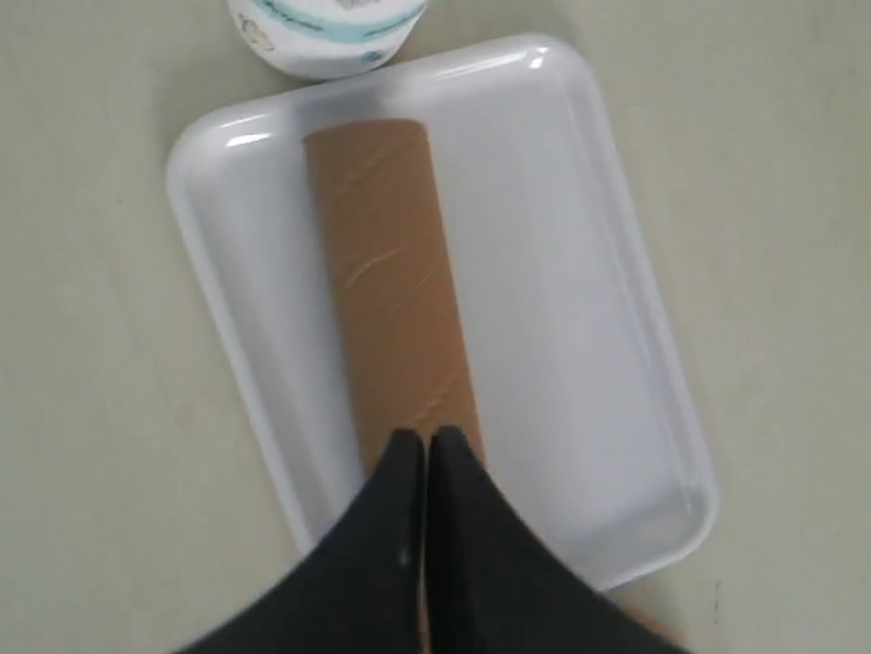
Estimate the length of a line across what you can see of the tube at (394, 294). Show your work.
Physical size ≈ 4.9 cm
Edge pixels: (334, 305), (453, 284)
Size in the image = √((453 - 334)² + (305 - 284)²) = 121 px
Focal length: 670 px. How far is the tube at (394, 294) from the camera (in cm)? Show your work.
Distance from the camera = focal length · physical size / size in the image = 670 · 4.9 / 121 = 27.1 cm
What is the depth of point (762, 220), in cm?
34.2
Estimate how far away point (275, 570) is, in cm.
29.6
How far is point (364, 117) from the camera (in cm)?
30.0
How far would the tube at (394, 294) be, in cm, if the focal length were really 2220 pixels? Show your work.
Distance from the camera = focal length · physical size / size in the image = 2220 · 4.9 / 121 = 89.9 cm
